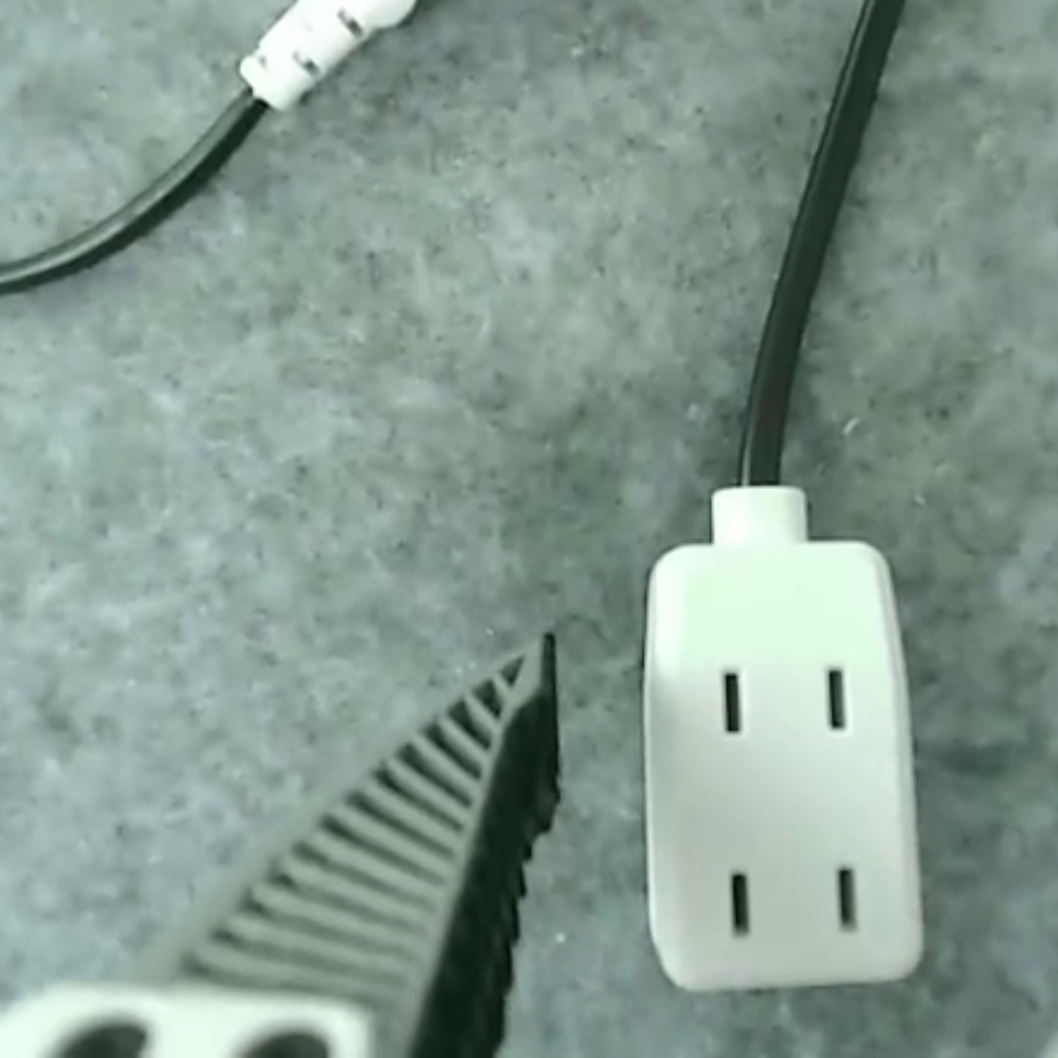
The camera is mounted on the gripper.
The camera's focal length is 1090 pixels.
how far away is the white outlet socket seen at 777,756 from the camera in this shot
10.9cm
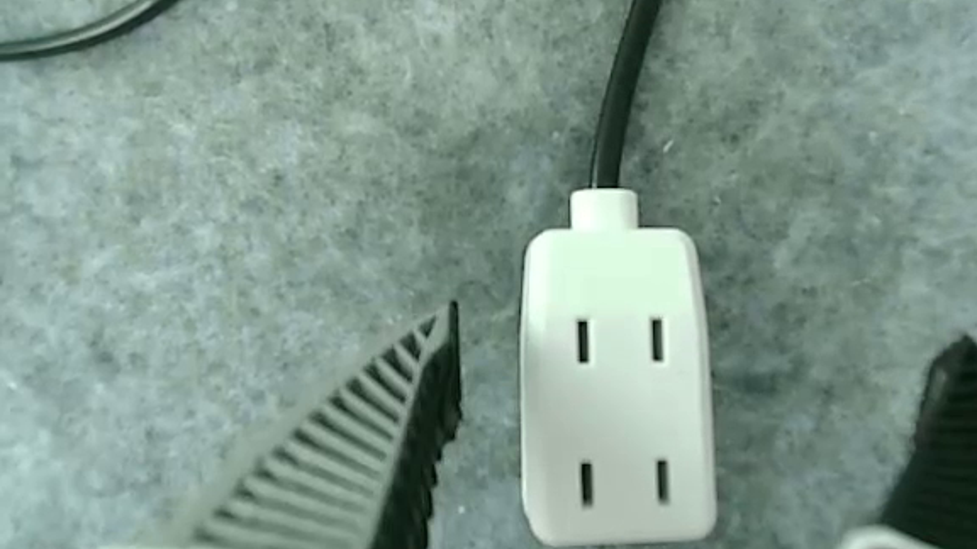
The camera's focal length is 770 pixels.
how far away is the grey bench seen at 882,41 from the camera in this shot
12.9cm
